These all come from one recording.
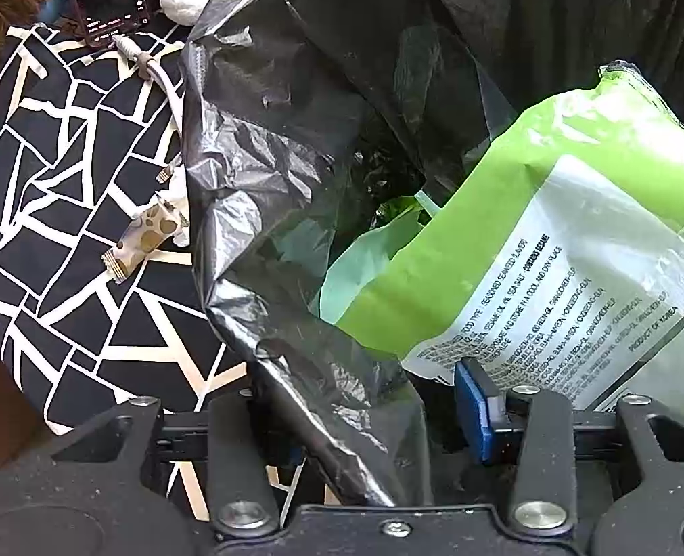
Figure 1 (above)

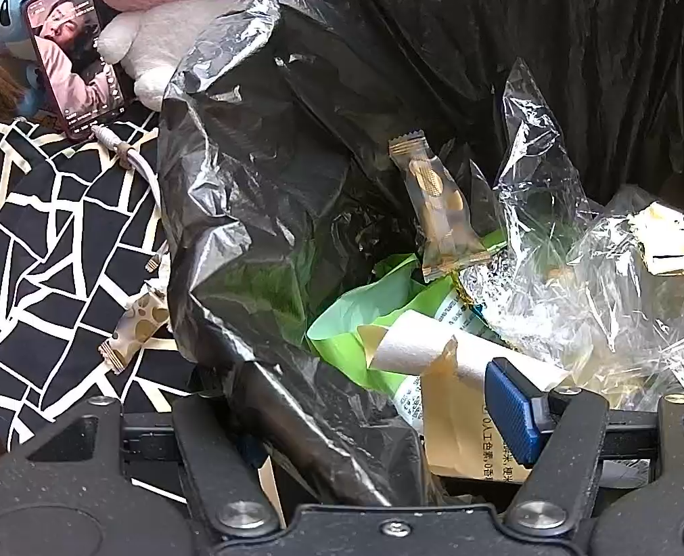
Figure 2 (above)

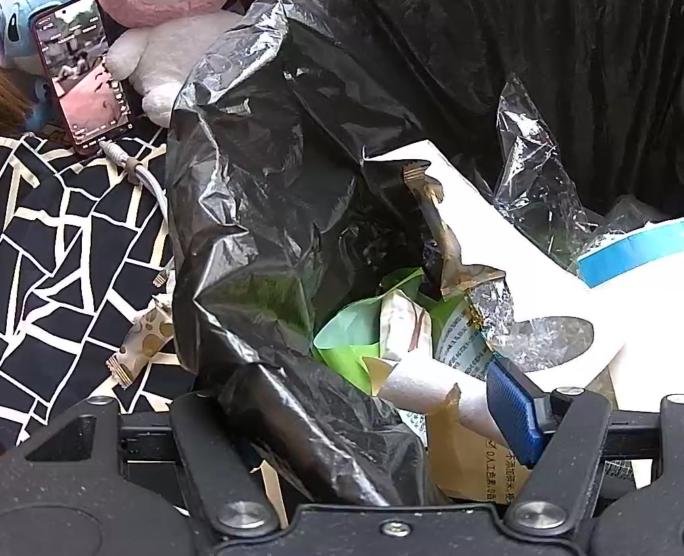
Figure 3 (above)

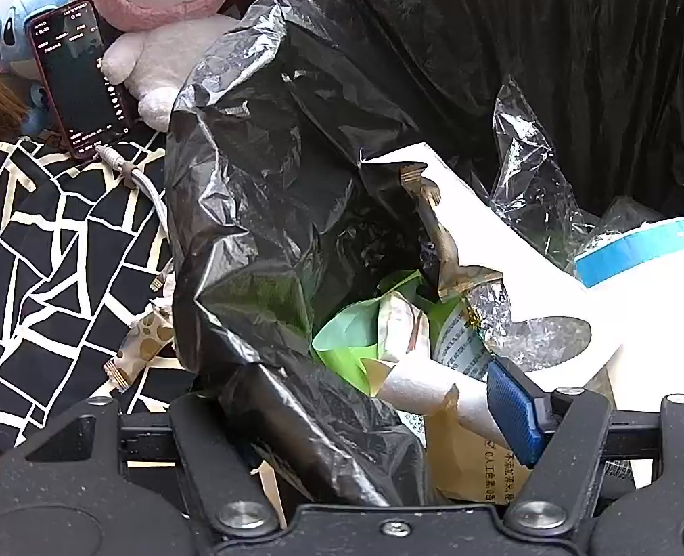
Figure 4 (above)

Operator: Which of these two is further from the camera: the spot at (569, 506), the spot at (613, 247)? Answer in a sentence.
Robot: Of the spot at (569, 506) and the spot at (613, 247), the more distant from the viewpoint is the spot at (613, 247).
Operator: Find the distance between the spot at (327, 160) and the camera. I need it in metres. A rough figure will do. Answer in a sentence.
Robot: The range from the camera to the spot at (327, 160) is 0.19m.
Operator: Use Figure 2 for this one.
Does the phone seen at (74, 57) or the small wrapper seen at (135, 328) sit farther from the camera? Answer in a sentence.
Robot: Of the phone seen at (74, 57) and the small wrapper seen at (135, 328), the camera is farther from the phone.
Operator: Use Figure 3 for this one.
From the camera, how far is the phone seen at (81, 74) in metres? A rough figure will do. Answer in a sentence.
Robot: The z-distance from the camera to the phone seen at (81, 74) is 0.44m.
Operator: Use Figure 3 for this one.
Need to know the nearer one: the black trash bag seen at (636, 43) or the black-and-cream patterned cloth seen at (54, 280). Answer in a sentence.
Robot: Of the black trash bag seen at (636, 43) and the black-and-cream patterned cloth seen at (54, 280), the lower depth value goes to the black trash bag.
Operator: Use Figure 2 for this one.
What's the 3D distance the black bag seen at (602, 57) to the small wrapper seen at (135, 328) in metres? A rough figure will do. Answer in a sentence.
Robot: The small wrapper seen at (135, 328) lies at a distance from the black bag seen at (602, 57) of about 0.34m.
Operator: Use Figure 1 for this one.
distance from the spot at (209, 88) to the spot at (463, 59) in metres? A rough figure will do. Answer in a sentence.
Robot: Going straight from the spot at (209, 88) to the spot at (463, 59) covers 0.14m.
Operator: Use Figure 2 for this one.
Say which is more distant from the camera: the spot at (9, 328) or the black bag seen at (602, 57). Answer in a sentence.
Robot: Of the spot at (9, 328) and the black bag seen at (602, 57), the more remote from the camera is the spot at (9, 328).
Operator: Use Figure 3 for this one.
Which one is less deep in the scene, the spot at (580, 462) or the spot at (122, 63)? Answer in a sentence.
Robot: Of the spot at (580, 462) and the spot at (122, 63), the lower depth value goes to the spot at (580, 462).
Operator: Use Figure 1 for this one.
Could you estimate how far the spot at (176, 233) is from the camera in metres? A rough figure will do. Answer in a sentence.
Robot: The spot at (176, 233) lies at roughly 0.34m from the camera.
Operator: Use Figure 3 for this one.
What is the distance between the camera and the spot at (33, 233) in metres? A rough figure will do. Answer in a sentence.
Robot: Seen from the camera, the spot at (33, 233) lies at a depth of 0.42m.
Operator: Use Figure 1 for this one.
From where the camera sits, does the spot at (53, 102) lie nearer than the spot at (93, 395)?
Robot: Nope
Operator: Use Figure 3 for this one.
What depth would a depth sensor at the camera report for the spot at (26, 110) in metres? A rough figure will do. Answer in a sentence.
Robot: The depth of the spot at (26, 110) is 0.44m.
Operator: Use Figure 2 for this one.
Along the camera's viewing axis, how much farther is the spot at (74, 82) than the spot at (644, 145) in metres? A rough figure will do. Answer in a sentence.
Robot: The difference in camera distance, the spot at (74, 82) minus the spot at (644, 145), is 0.22m.
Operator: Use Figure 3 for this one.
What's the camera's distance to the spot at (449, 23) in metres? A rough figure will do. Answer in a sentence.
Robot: The spot at (449, 23) is at a depth of 0.21m.
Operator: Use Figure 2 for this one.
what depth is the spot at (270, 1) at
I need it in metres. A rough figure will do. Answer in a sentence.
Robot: In camera coordinates, the spot at (270, 1) has a depth of 0.16m.
